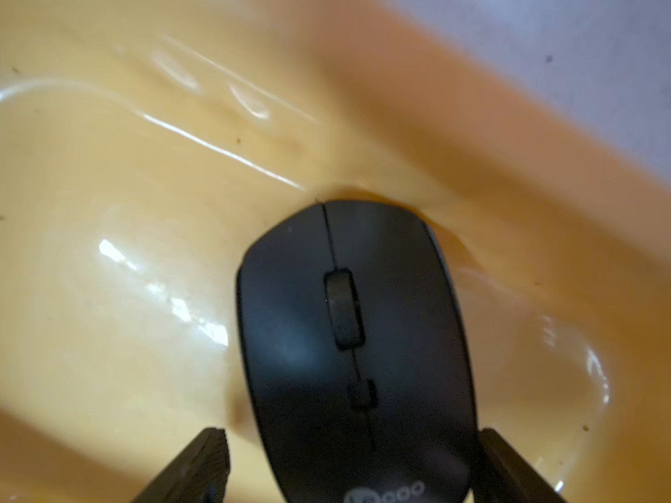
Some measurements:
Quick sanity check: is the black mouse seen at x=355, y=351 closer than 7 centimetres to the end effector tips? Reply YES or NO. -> YES
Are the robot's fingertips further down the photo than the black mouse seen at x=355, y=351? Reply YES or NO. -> YES
